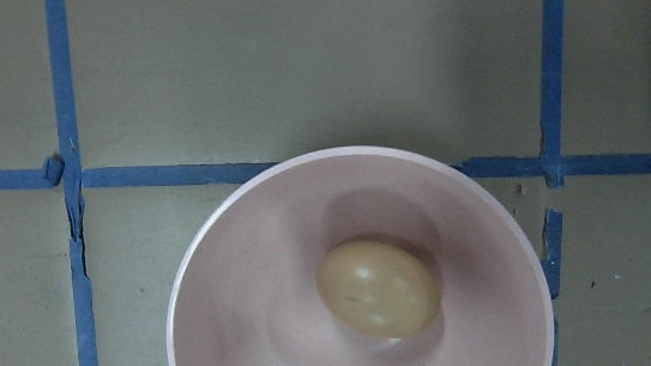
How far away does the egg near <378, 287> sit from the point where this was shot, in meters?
0.238 meters

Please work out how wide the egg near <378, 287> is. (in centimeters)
5.6 centimeters

